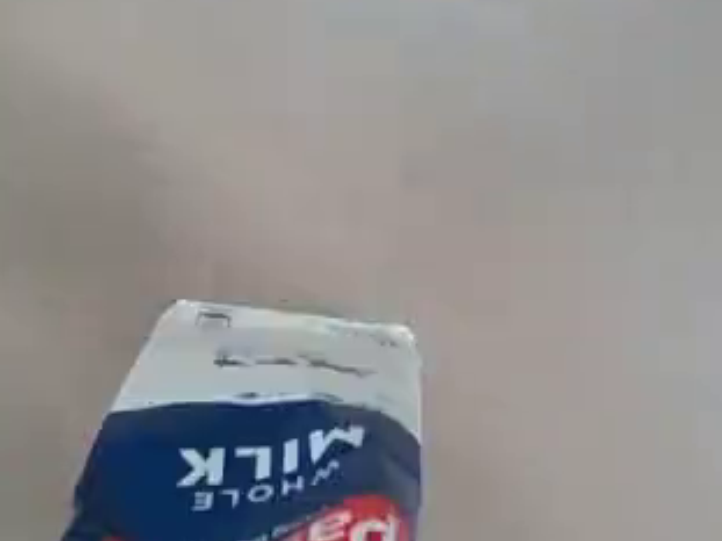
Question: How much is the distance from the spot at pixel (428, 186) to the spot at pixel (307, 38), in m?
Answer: Roughly 0.078 m.

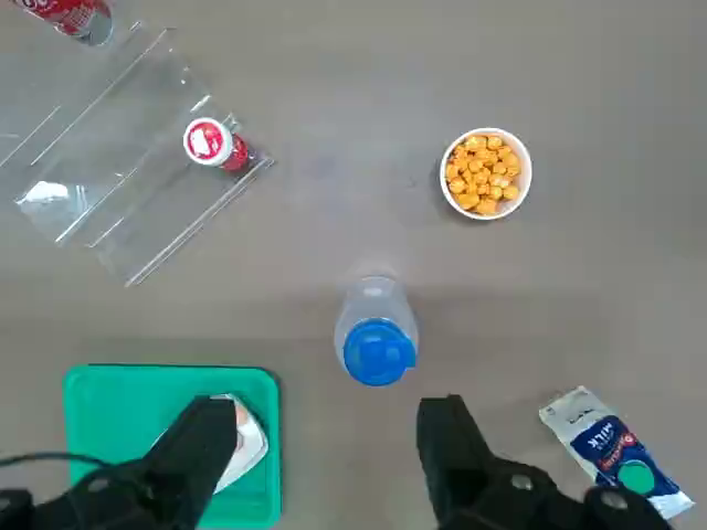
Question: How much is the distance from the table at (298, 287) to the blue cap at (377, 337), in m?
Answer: Roughly 0.271 m.

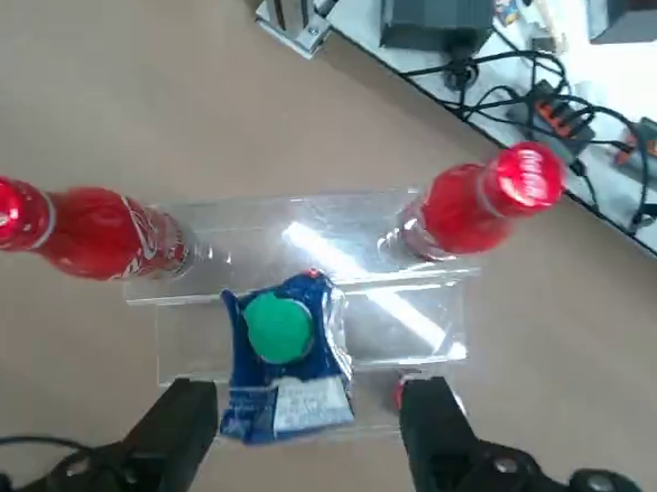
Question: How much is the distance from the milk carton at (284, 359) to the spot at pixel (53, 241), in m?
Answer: Roughly 0.118 m.

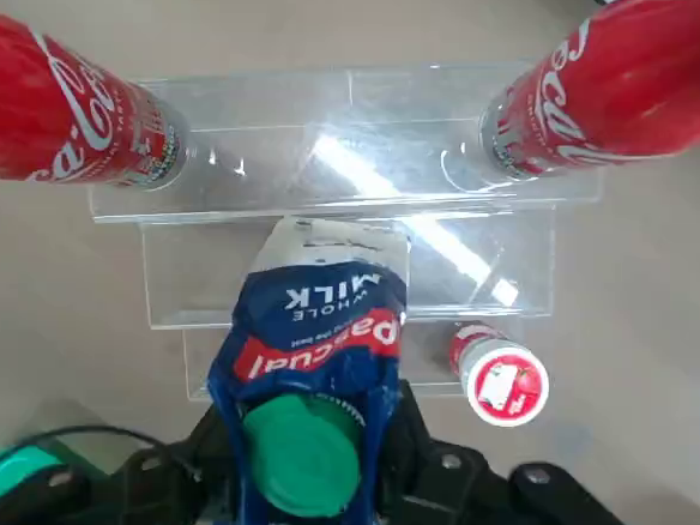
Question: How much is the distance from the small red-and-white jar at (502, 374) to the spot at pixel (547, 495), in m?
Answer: Roughly 0.231 m.

